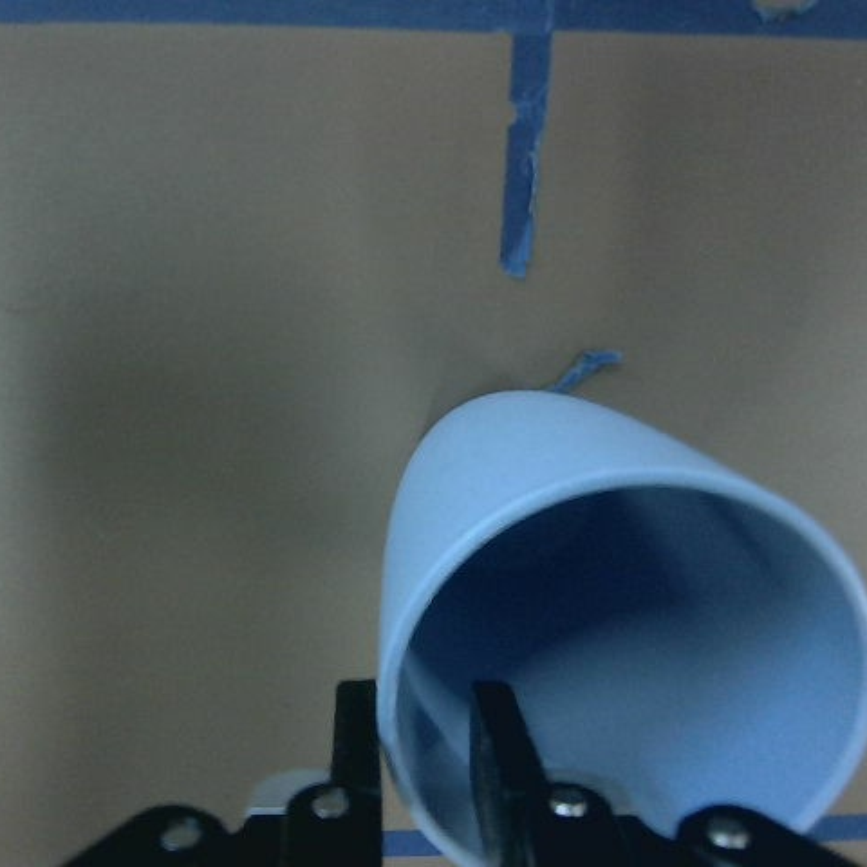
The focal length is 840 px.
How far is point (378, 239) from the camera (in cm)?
21.5
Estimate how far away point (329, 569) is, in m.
0.24
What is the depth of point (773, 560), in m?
0.15
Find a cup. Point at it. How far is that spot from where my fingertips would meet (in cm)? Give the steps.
Where the fingertips would meet: at (422, 737), depth ≈ 16.0 cm
Cup: at (680, 631), depth ≈ 18.4 cm
Forward = object depth - fingertip depth = 18.4 - 16.0 = 2.4 cm
Right of the fingertips ≈ 5.9 cm
Down from the fingertips ≈ -1.5 cm
Straight-line distance = sqrt(forward^2 + right^2 + down^2) = sqrt(2.4^2 + 5.9^2 + (-1.5)^2) = 6.5 cm
